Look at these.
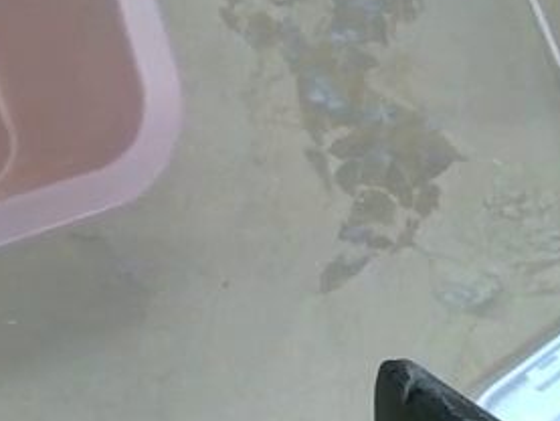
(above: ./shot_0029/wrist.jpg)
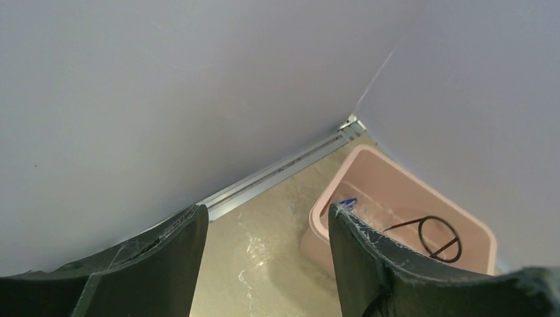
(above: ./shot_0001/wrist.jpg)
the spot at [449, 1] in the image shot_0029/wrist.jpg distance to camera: 0.493 m
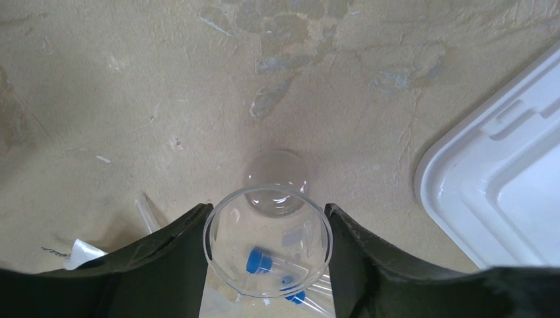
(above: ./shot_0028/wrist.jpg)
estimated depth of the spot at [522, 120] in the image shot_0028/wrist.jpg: 0.161 m
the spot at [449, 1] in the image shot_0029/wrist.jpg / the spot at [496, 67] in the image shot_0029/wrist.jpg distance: 0.048 m
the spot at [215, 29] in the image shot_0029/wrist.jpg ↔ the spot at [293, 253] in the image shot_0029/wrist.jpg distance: 0.113 m
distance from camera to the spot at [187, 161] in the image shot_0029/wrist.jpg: 0.397 m
